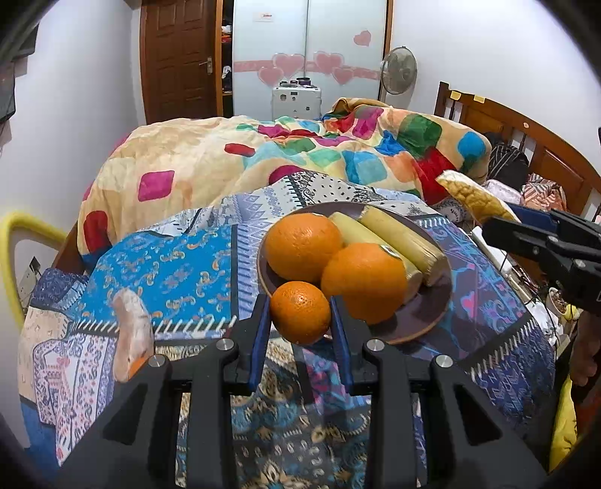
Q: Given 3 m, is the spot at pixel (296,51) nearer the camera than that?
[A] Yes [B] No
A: A
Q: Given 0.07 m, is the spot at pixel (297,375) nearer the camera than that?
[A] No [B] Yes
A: A
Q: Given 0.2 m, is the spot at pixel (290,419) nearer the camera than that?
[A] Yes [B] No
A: A
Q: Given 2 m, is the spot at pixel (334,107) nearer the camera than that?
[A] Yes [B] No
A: A
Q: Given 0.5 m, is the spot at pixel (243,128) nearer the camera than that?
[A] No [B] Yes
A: A
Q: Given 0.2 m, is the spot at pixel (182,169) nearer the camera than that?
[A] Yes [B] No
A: B
